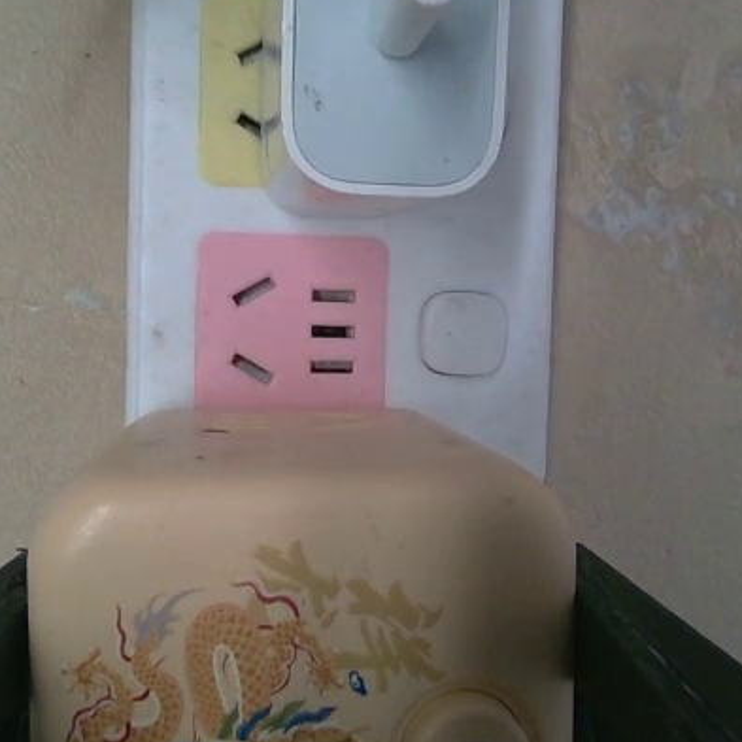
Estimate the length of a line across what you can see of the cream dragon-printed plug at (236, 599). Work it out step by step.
Actual size ≈ 5.9 cm
Opposite edges: (29, 599), (573, 599)
Apparent size = 573 - 29 = 544 px
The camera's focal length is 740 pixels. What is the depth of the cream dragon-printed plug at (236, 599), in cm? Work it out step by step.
Depth = focal length · actual size / apparent size = 740 · 5.9 / 544 = 8.0 cm
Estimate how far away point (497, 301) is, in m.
0.178
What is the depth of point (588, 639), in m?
0.079
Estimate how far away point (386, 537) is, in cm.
7.8
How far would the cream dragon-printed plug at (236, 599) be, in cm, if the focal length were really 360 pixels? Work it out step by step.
Depth = focal length · actual size / apparent size = 360 · 5.9 / 544 = 3.9 cm
